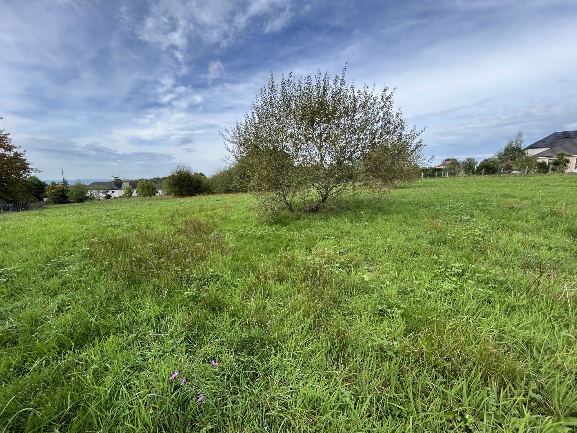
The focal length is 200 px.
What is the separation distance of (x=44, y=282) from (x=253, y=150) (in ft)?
20.3

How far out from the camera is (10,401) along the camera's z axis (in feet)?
4.55

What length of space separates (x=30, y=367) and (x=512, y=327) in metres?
4.46

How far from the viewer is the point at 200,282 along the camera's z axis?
10.3ft

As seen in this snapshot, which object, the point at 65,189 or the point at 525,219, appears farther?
the point at 65,189

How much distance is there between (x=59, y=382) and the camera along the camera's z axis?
1.62m

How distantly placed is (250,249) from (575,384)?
429 cm

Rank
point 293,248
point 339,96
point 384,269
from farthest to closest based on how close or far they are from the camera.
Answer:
point 339,96, point 293,248, point 384,269

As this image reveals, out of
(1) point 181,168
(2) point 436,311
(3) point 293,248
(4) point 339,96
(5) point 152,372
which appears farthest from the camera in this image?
(1) point 181,168

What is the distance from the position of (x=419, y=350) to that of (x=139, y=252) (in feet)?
16.2

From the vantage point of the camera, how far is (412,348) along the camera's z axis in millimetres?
1830

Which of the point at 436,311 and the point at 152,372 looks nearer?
the point at 152,372

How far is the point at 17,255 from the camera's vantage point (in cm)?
423

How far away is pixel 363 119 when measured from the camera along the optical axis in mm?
7941

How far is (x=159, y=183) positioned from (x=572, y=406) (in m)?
81.6

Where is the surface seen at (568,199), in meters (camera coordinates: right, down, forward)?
(12.04, -0.74, 8.76)

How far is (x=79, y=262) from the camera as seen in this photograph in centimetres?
377

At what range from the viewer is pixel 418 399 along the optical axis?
148cm

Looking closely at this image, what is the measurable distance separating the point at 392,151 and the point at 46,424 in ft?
33.0

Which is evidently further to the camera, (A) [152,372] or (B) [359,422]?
(A) [152,372]

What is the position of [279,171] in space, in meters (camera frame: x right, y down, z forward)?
(-0.34, -1.71, 7.73)

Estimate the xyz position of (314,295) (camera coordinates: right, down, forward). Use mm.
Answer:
(352, 1051, 2721)

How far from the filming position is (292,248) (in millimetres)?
4570
